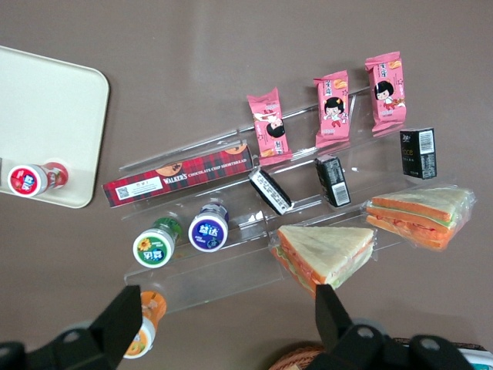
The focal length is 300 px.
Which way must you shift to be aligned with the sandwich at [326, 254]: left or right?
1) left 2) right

2

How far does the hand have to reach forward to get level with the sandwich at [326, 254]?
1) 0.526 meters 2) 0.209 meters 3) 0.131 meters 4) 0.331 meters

2

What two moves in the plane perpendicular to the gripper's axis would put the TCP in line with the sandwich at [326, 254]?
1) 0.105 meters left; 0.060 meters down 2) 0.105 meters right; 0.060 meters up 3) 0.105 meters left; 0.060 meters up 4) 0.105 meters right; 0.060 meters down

4

